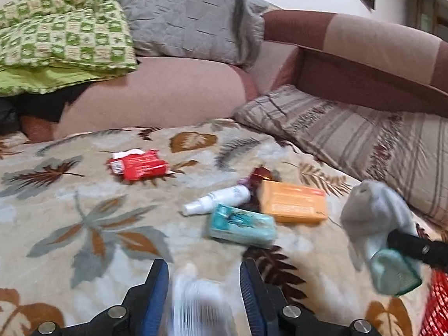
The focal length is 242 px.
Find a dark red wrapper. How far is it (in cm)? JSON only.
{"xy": [258, 173], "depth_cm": 33.7}
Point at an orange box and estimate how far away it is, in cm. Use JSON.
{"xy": [295, 201], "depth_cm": 31.4}
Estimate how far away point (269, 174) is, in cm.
34.6
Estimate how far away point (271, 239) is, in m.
0.264
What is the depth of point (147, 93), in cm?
59.7
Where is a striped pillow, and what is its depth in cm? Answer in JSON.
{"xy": [363, 139], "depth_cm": 54.9}
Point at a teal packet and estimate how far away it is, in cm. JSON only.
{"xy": [240, 224], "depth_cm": 27.1}
